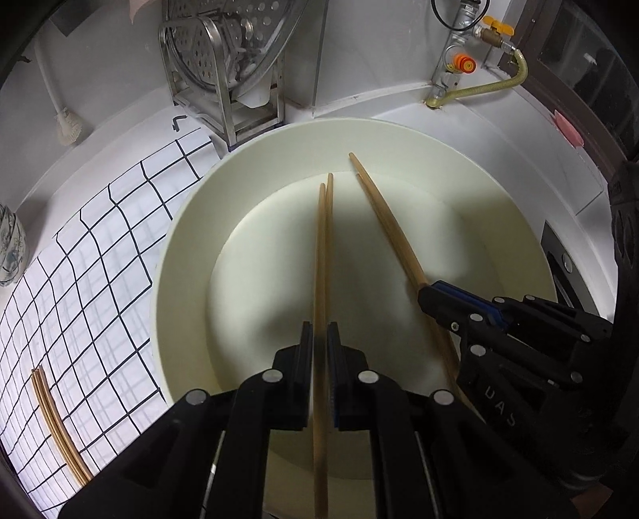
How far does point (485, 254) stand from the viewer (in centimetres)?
20.1

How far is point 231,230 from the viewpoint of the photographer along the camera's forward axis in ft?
0.584

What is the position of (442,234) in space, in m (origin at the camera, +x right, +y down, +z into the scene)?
(0.114, -0.031, 0.205)

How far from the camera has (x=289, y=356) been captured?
9.3cm

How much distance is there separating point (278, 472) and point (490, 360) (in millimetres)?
124

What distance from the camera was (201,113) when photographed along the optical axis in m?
0.250

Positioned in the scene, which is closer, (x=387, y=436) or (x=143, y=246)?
(x=387, y=436)

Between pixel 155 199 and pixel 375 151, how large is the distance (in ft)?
0.747

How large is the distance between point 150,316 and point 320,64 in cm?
26.4

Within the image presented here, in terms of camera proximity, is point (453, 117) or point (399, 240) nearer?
point (399, 240)

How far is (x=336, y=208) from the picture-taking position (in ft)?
0.653

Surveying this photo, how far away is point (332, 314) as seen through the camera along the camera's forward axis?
16.5 cm

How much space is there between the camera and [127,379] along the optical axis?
145mm

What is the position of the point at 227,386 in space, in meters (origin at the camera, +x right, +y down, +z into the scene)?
(-0.060, 0.077, 0.138)

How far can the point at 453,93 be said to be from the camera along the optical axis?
30.2cm

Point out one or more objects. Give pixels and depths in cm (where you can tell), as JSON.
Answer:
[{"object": "checked cloth", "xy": [92, 256]}, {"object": "cream bowl", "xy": [188, 256], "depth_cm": 13.2}, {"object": "chopstick", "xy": [320, 280], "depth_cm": 16.9}]

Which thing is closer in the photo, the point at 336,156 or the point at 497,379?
the point at 497,379

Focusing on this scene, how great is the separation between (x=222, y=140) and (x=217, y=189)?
148mm
